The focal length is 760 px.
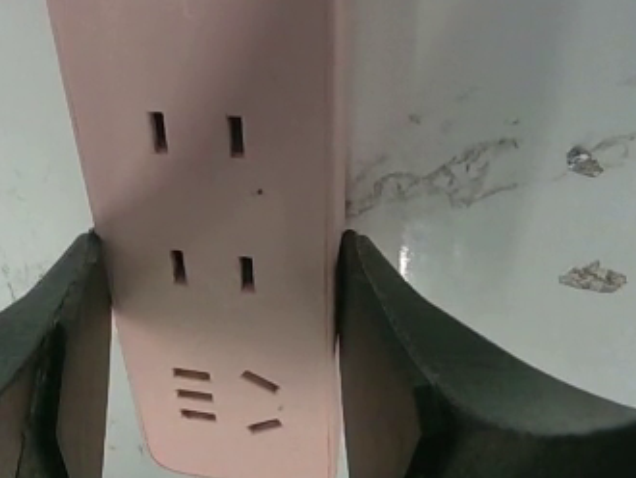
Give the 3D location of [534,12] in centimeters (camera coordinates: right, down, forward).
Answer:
(3.4, -3.6, 12.0)

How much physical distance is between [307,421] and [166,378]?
0.098 ft

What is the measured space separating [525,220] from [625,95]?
0.03 meters

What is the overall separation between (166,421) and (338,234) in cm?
6.3

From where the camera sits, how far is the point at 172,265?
13.5cm

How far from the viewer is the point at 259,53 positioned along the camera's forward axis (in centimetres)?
10.6

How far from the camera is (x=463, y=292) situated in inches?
6.28

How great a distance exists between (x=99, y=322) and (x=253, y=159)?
0.123ft

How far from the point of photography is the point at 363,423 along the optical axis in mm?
131

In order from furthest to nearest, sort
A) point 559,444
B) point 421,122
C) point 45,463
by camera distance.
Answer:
point 421,122
point 45,463
point 559,444

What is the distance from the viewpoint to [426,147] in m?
0.14

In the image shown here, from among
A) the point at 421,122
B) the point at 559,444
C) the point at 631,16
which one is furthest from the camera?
the point at 421,122

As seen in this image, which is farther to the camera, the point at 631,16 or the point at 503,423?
the point at 631,16

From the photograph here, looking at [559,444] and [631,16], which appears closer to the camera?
[559,444]

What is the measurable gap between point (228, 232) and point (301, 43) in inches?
1.49

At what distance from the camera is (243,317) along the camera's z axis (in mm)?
141

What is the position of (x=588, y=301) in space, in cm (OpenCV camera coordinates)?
(5.1, 1.1, 15.0)

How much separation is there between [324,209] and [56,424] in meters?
0.05

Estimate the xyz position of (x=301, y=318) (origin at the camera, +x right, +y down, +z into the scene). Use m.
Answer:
(-0.003, 0.014, 0.139)

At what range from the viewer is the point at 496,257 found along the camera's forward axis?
0.15 m

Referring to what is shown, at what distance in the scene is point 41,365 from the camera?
88 millimetres

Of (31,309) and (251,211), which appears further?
(251,211)

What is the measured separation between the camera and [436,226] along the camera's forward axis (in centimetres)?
15.2
